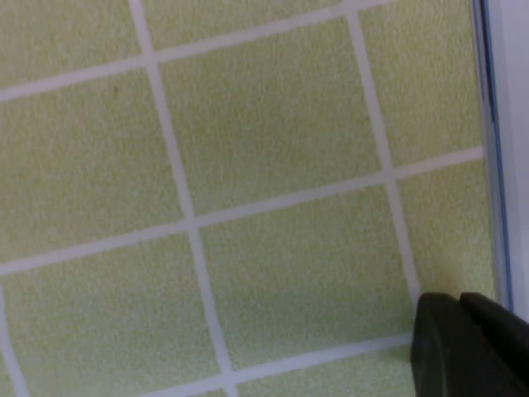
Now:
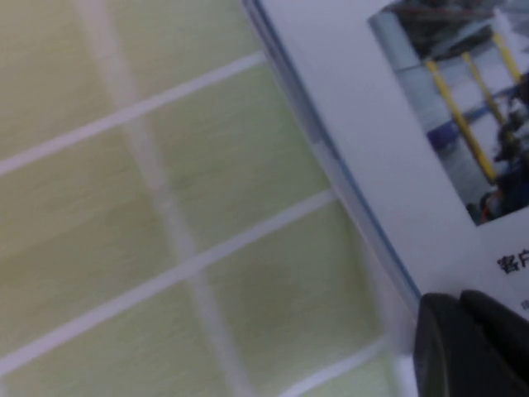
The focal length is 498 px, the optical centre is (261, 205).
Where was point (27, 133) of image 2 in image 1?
out of view
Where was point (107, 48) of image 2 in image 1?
out of view
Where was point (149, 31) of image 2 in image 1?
out of view
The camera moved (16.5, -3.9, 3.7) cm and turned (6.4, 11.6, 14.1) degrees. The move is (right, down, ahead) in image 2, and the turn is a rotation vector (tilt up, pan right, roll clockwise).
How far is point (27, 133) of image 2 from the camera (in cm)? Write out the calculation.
Match in image 1: out of view, so can't triangulate
Estimated depth ≈ 13.8 cm
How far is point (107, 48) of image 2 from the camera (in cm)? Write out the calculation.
Match in image 1: out of view, so can't triangulate
Estimated depth ≈ 14.4 cm
